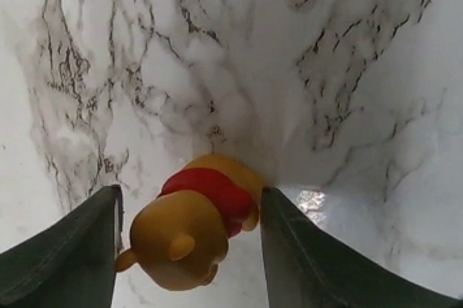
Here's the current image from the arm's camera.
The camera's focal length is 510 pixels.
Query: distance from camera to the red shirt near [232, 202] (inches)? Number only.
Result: 5.6
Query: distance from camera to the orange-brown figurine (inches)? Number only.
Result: 5.1
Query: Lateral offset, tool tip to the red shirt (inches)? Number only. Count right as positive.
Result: 0.5
